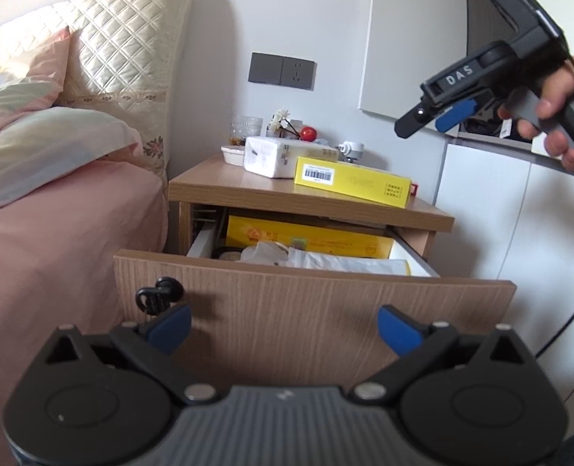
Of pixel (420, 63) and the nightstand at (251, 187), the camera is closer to the nightstand at (251, 187).
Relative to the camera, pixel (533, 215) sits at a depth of 18.6 inches.
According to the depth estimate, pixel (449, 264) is 30.5 inches from the camera.
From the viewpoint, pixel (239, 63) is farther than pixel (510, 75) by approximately 20.8 inches.
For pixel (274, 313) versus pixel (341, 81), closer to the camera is pixel (274, 313).
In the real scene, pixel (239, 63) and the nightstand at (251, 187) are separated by 20.3 inches, point to point.
